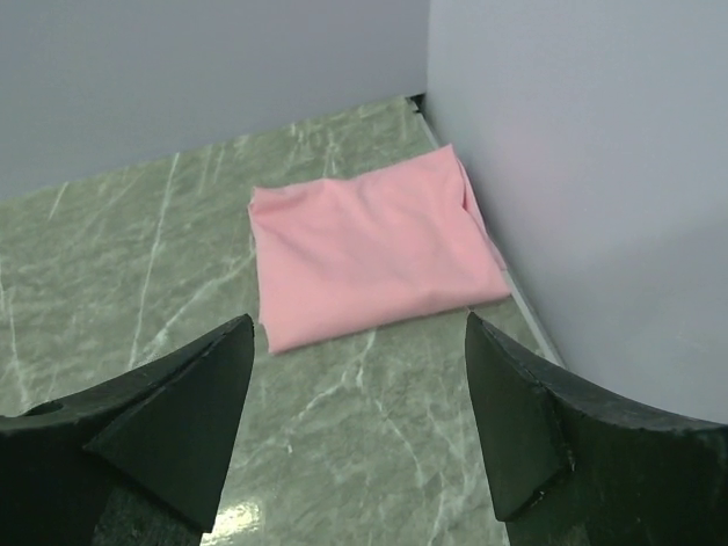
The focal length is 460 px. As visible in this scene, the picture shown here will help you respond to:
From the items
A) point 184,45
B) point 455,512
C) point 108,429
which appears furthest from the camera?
point 184,45

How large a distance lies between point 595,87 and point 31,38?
1.768 ft

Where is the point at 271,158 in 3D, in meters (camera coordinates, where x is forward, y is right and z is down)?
(0.607, -0.122, -0.152)

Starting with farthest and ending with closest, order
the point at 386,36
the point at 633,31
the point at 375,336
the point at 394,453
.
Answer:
1. the point at 386,36
2. the point at 375,336
3. the point at 394,453
4. the point at 633,31

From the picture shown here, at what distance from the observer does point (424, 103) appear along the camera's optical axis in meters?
0.680

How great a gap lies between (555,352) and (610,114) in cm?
26.5

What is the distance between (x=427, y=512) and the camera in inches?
15.09

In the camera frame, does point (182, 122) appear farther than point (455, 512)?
Yes

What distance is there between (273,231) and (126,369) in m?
0.206

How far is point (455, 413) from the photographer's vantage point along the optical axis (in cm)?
42.4

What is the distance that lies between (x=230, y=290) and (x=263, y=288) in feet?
0.190

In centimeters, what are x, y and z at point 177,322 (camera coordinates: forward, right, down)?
(49.2, -19.9, 5.3)

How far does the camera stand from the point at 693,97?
24.8 cm

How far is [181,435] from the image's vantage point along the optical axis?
0.319 feet

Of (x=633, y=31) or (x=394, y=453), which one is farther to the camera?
(x=394, y=453)

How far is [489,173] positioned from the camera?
0.531 meters

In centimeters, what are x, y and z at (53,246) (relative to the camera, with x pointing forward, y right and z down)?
(55.7, -37.7, -3.2)

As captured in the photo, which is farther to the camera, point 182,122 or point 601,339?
point 182,122

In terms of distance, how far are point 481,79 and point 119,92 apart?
41.8cm

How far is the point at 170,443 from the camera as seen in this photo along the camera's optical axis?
9.2 centimetres

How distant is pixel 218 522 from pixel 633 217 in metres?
0.413

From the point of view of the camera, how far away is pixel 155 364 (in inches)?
4.08

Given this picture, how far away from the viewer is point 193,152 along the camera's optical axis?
2.040ft
